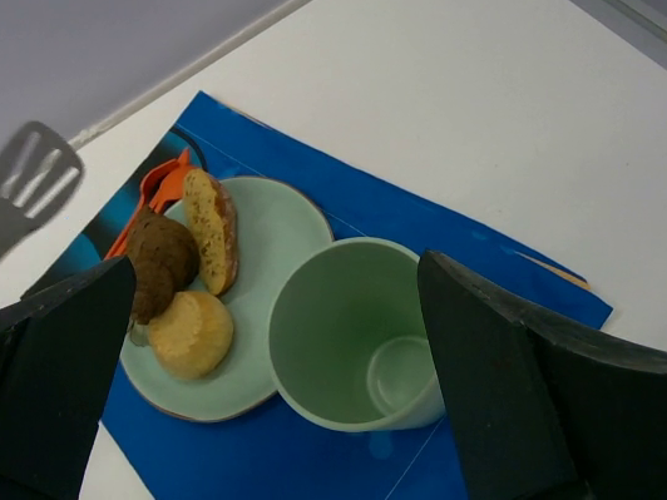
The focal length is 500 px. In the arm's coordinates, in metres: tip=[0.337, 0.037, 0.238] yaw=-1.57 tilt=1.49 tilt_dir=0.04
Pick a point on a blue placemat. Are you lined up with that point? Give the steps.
Blue placemat: pixel (271, 455)
Spot straight below the gripper: (426, 407)
Error right in the image ≈ -0.106 m
Error up in the image ≈ -0.021 m
Image right, in the arm's axes = (cos(yaw), sin(yaw)) = (cos(-1.57), sin(-1.57)) = (0.001, -1.000)
Image up, in the arm's axes = (-sin(yaw), cos(yaw)) = (1.000, 0.001)
Move = error right × image right + error up × image up = -0.106 × (0.001, -1.000) + (-0.021) × (1.000, 0.001) = (-0.021, 0.106) m
New position = tip + move = (0.337, 0.037) + (-0.021, 0.106) = (0.316, 0.143) m
Distance to move = √((-0.021)² + 0.106²) = 0.108 m
Lined up (within 0.02 m)? 0.108 ≥ 0.02, so no
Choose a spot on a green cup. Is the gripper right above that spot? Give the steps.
Green cup: pixel (352, 362)
Spot straight below the gripper: (426, 407)
Error right in the image ≈ -0.035 m
Error up in the image ≈ 0.024 m
Image right, in the arm's axes = (cos(yaw), sin(yaw)) = (cos(-1.57), sin(-1.57)) = (0.001, -1.000)
Image up, in the arm's axes = (-sin(yaw), cos(yaw)) = (1.000, 0.001)
Move = error right × image right + error up × image up = -0.035 × (0.001, -1.000) + 0.024 × (1.000, 0.001) = (0.024, 0.035) m
New position = tip + move = (0.337, 0.037) + (0.024, 0.035) = (0.361, 0.072) m
Distance to move = √(0.024² + 0.035²) = 0.042 m
Lined up (within 0.02 m)? 0.042 ≥ 0.02, so no
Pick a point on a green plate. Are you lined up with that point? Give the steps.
Green plate: pixel (282, 227)
Spot straight below the gripper: (426, 407)
Error right in the image ≈ -0.089 m
Error up in the image ≈ 0.143 m
Image right, in the arm's axes = (cos(yaw), sin(yaw)) = (cos(-1.57), sin(-1.57)) = (0.001, -1.000)
Image up, in the arm's axes = (-sin(yaw), cos(yaw)) = (1.000, 0.001)
Move = error right × image right + error up × image up = -0.089 × (0.001, -1.000) + 0.143 × (1.000, 0.001) = (0.143, 0.089) m
New position = tip + move = (0.337, 0.037) + (0.143, 0.089) = (0.480, 0.126) m
Distance to move = √(0.143² + 0.089²) = 0.168 m
Lined up (within 0.02 m)? 0.168 ≥ 0.02, so no
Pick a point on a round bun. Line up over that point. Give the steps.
Round bun: pixel (191, 337)
Spot straight below the gripper: (426, 407)
Error right in the image ≈ -0.145 m
Error up in the image ≈ 0.050 m
Image right, in the arm's axes = (cos(yaw), sin(yaw)) = (cos(-1.57), sin(-1.57)) = (0.001, -1.000)
Image up, in the arm's axes = (-sin(yaw), cos(yaw)) = (1.000, 0.001)
Move = error right × image right + error up × image up = -0.145 × (0.001, -1.000) + 0.050 × (1.000, 0.001) = (0.050, 0.145) m
New position = tip + move = (0.337, 0.037) + (0.050, 0.145) = (0.387, 0.182) m
Distance to move = √(0.050² + 0.145²) = 0.153 m
Lined up to begin with (within 0.02 m)? 0.153 ≥ 0.02, so no
